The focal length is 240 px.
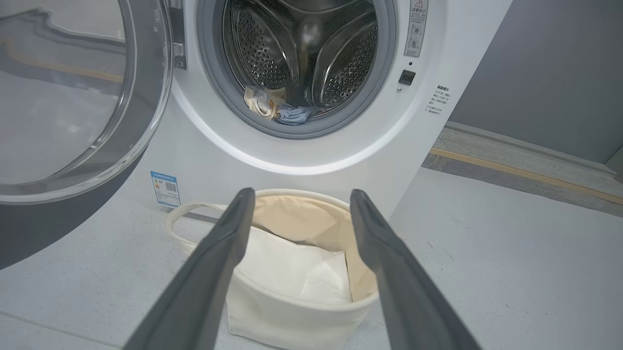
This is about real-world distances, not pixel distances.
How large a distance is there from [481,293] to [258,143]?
76.5 cm

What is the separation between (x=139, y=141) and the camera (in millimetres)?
306

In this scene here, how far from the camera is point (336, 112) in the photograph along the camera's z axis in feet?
1.55

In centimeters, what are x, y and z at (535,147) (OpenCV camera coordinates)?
(131.7, -13.1, 133.5)

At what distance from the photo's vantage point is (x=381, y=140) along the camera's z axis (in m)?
0.47

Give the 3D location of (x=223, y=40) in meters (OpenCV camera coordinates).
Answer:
(-0.164, -0.248, 0.448)

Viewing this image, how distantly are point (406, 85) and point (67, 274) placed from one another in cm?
79.7

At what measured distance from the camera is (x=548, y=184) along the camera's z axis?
1207 millimetres

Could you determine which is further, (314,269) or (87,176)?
(314,269)

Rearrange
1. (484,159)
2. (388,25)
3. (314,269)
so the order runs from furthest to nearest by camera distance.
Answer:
(484,159)
(314,269)
(388,25)

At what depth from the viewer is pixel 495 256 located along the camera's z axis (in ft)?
2.69

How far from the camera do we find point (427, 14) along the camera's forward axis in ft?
1.16

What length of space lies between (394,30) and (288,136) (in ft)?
0.89

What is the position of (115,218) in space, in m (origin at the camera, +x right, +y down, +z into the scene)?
(-0.530, 0.132, 0.636)

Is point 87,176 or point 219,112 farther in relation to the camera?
point 219,112

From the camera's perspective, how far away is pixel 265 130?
50.0 centimetres

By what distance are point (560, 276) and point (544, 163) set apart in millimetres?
785

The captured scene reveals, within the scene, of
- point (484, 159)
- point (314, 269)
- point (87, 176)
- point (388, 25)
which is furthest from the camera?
point (484, 159)

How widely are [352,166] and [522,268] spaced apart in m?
0.79

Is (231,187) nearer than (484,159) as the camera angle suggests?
Yes

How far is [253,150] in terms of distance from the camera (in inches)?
21.01

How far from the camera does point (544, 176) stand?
121.2 cm

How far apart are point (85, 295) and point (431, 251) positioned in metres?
0.92
